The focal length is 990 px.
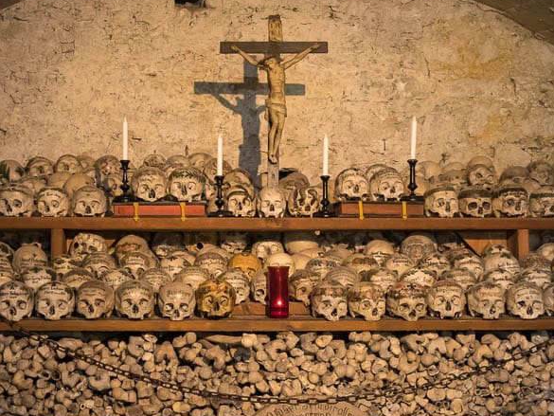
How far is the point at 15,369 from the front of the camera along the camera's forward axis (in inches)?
195

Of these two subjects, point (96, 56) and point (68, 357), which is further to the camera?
point (96, 56)

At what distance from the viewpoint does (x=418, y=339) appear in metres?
5.05

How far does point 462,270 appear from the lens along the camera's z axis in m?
5.18

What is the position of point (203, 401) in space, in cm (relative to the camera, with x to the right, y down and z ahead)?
(-37, 97, 496)

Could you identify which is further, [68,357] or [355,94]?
[355,94]

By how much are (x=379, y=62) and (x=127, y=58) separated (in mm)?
1566

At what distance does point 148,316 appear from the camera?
16.2ft

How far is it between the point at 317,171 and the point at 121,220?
1549 millimetres

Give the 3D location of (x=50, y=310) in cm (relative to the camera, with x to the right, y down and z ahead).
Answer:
(-110, 50, 485)

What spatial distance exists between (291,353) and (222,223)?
2.58 feet

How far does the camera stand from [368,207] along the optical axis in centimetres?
536

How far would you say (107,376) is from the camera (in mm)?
4926

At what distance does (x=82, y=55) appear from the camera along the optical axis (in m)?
6.13

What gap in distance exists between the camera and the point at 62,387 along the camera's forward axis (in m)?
4.95

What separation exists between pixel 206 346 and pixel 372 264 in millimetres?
1007

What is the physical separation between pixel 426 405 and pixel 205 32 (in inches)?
105

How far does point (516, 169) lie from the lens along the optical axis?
6002mm

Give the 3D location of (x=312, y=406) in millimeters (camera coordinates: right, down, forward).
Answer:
(175, 969, 4809)

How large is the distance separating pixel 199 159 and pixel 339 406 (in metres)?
1.89

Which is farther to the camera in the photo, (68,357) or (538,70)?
(538,70)
